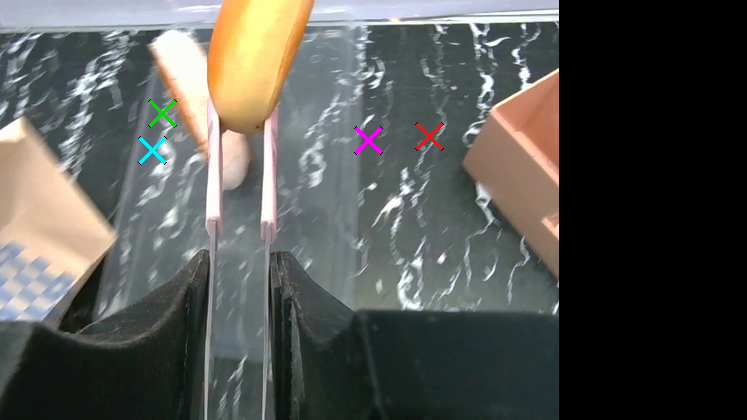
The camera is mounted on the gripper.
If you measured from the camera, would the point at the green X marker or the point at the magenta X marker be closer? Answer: the point at the magenta X marker
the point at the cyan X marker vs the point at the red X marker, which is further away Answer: the point at the cyan X marker
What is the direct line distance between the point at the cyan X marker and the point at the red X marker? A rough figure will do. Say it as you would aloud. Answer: thirty centimetres
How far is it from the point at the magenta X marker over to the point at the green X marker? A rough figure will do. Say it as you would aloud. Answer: twenty-four centimetres
